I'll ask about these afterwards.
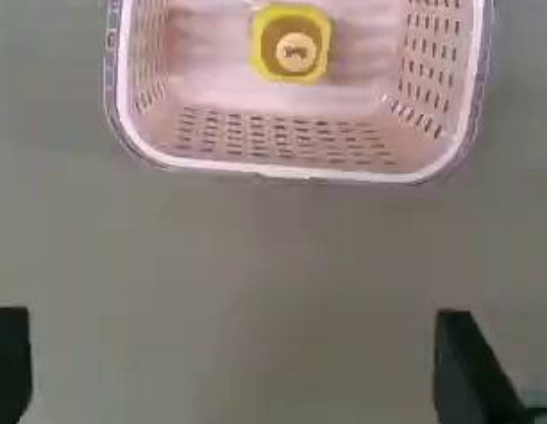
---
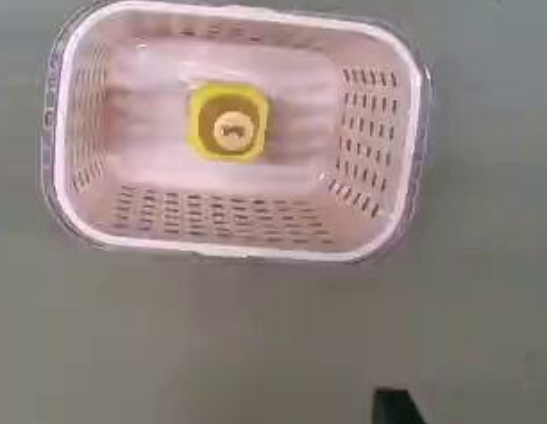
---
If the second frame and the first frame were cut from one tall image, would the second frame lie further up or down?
up
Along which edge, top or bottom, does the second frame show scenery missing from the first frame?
top
